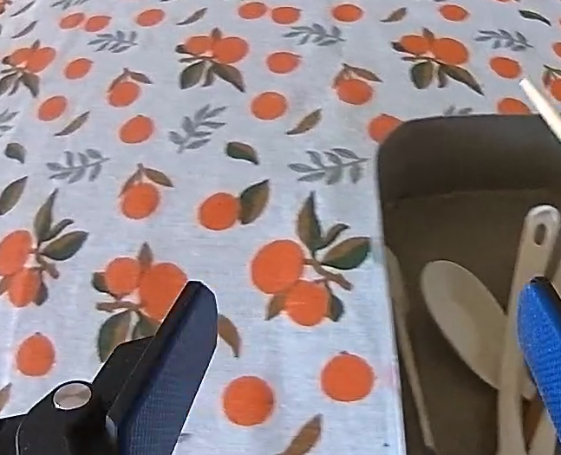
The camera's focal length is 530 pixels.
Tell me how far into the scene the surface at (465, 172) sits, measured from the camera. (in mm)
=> 234 mm
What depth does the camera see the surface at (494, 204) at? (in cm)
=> 24.3 cm
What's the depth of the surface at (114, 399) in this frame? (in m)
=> 0.085 m
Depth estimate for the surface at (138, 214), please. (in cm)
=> 26.3 cm
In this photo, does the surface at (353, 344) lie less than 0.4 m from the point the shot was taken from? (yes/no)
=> yes
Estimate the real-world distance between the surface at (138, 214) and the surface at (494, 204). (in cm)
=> 17.6 cm
